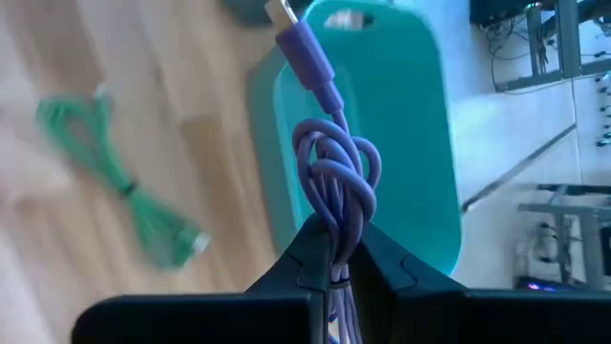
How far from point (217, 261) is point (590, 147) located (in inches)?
187.88

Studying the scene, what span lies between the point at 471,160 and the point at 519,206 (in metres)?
1.027

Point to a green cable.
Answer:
(125,186)

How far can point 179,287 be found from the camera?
281 millimetres

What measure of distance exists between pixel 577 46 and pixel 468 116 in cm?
77.0

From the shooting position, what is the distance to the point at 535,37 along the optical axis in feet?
7.480

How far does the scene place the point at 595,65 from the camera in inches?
83.71

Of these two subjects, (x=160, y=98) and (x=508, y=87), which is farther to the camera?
(x=508, y=87)

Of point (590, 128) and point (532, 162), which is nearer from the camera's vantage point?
point (532, 162)

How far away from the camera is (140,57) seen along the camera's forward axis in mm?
262

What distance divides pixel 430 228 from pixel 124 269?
12.36 inches

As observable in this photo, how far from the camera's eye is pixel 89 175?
24.0 cm

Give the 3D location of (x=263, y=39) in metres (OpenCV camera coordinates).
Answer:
(-0.051, -0.143, 0.334)

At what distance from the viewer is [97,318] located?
0.113 ft

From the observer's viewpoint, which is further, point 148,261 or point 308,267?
point 148,261

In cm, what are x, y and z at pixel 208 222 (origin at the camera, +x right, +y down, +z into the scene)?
(-9.9, 4.8, 29.8)

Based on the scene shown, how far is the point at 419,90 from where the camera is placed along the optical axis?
33.2 centimetres

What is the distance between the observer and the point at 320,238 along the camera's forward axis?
0.083 meters
